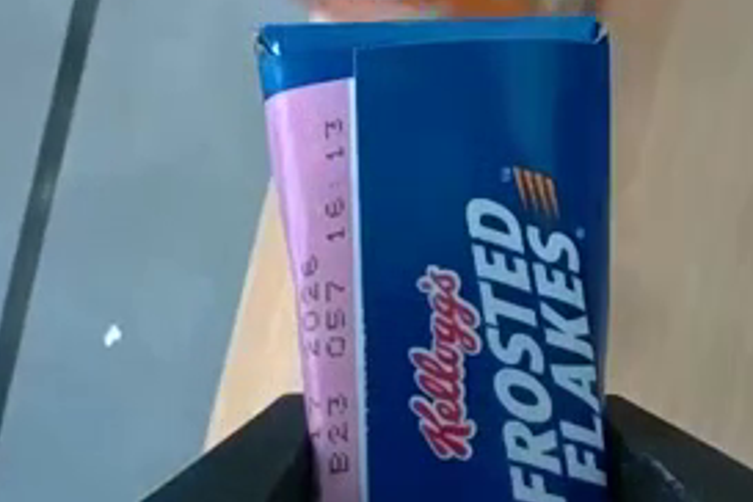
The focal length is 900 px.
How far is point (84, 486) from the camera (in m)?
1.713
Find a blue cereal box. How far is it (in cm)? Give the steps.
Location: (434, 119)
Edges: (303, 350), (603, 343)
Size in the image = √((603 - 303)² + (350 - 343)²) = 300 px
Real size ≈ 3.1 cm
Depth = focal length · real size / size in the image = 900 · 3.1 / 300 = 9.3 cm
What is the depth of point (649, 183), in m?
0.216
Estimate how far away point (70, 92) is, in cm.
181.3
